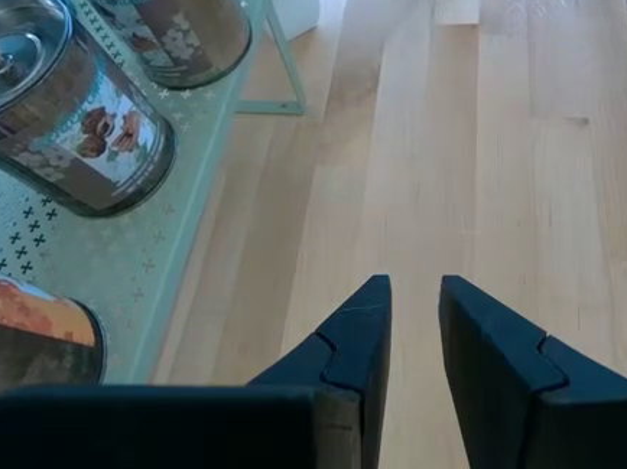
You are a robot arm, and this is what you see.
The camera sees the silver-lidded jar at pixel (45,108) at a depth of 19.4 cm.
The side of the gripper that the orange label at pixel (10,303) is on is the left.
The silver-lidded jar at pixel (45,108) is positioned to the gripper's left.
Along where the gripper points, the separation between its tips and the orange label at pixel (10,303) is 6.0 cm.
